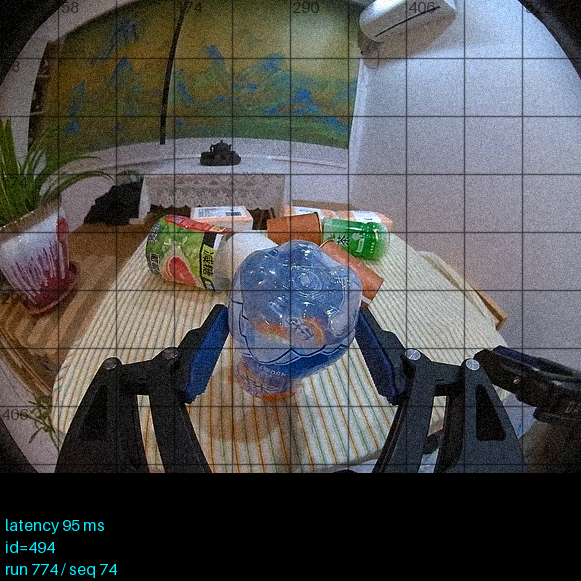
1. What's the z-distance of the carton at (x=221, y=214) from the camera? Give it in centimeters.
Roughly 38.6 centimetres
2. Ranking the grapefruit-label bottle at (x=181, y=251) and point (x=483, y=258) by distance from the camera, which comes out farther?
Point (x=483, y=258)
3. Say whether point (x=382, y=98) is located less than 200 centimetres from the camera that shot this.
Yes
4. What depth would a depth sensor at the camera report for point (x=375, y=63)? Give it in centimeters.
Roughly 122.4 centimetres
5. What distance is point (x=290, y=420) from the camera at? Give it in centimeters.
Roughly 13.9 centimetres
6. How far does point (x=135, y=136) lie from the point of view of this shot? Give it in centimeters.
Roughly 126.0 centimetres
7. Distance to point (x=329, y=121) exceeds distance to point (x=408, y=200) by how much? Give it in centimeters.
Roughly 39.1 centimetres
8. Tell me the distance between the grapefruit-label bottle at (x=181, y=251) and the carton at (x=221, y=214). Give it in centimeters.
Roughly 17.1 centimetres
